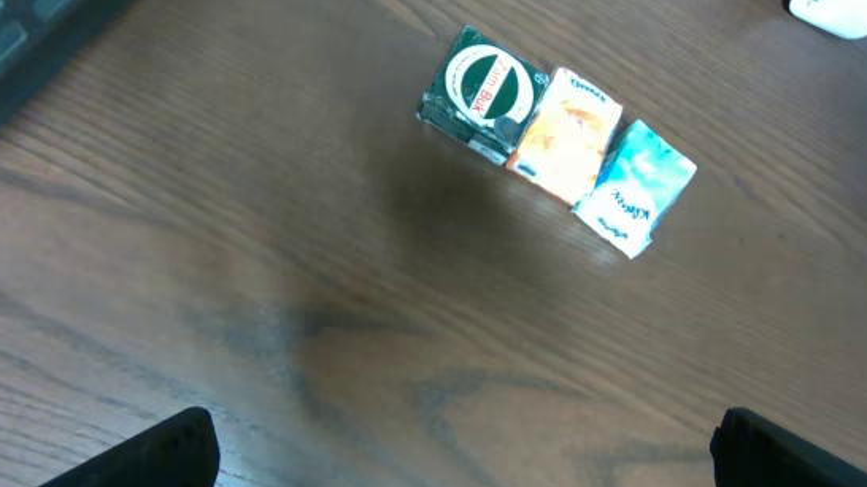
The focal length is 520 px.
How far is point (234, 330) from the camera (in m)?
0.258
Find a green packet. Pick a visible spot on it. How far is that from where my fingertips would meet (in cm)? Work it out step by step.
Where the fingertips would meet: pixel (455, 440), depth ~ 9.5 cm
Green packet: pixel (480, 99), depth ~ 30.5 cm
Forward = object depth - fingertip depth = 30.5 - 9.5 = 21.0 cm
Right of the fingertips ~ 1.2 cm
Down from the fingertips ~ -12.8 cm
Total distance = sqrt(forward**2 + right**2 + down**2) = sqrt(21.0**2 + 1.2**2 + (-12.8)**2) = 24.6 cm
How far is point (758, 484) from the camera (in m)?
0.079
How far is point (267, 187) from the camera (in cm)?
28.0
